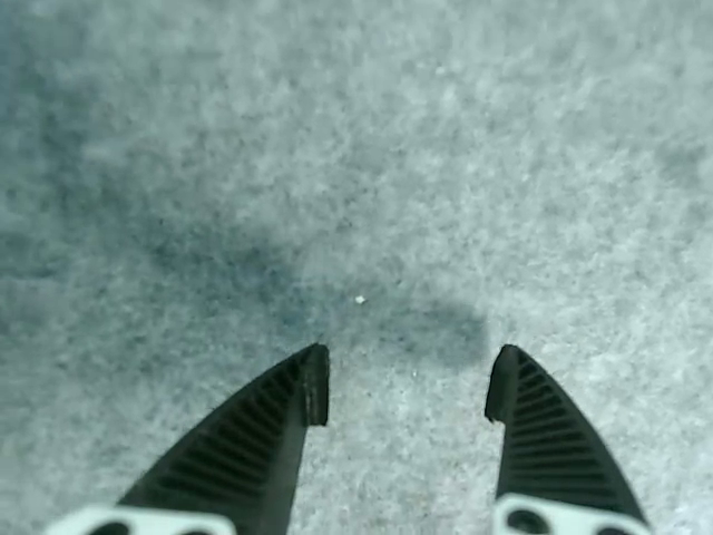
range to pixel [57, 253] (cm) ... 11
3D distance between pixel [105, 194] and pixel [519, 358] (cm) ... 10
distance pixel [3, 371] to pixel [330, 418] (cm) ... 8
depth of pixel [602, 74] (cm) ... 11
pixel [224, 409] distance from lens (cm) ... 9
pixel [602, 74] to pixel [224, 409] straight line (cm) ... 11
sensor-to-pixel [519, 358] distance (cm) ... 11
lens-to-pixel [105, 194] distance (cm) ... 11
